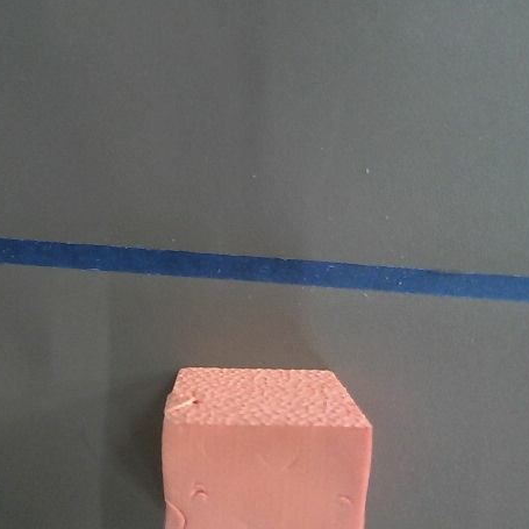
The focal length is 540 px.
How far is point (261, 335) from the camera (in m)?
0.21
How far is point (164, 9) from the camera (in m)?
0.21
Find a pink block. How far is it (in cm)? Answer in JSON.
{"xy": [267, 448], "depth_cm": 15.1}
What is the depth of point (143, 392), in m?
0.21
